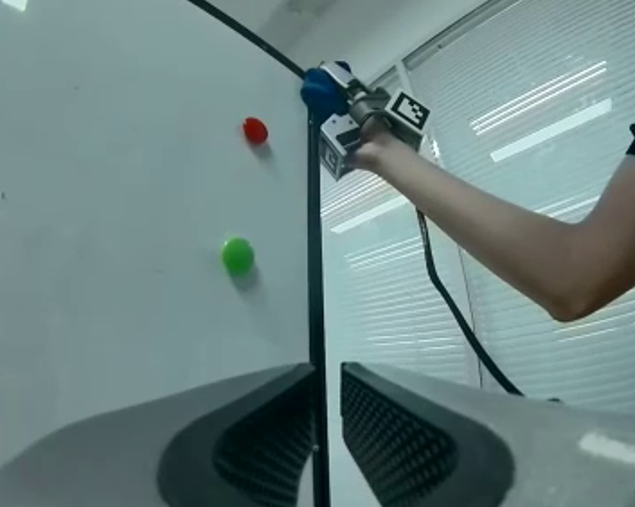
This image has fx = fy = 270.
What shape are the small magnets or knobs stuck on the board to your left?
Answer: They are round.
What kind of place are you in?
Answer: indoors, beside a whiteboard and window blinds
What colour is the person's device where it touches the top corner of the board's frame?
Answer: It is blue there.
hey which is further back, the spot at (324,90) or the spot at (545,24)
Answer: The spot at (545,24) is farther.
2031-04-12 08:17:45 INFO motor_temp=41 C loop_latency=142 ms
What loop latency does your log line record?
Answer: The log line records a loop latency of 142 ms.
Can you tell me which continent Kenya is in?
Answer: Kenya is in Africa.
